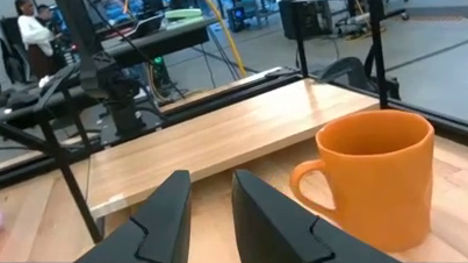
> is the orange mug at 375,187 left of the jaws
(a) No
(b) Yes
a
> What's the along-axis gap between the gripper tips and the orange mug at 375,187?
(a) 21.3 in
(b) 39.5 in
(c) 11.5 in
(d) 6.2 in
d
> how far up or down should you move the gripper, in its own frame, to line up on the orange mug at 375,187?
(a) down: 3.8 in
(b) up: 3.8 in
a
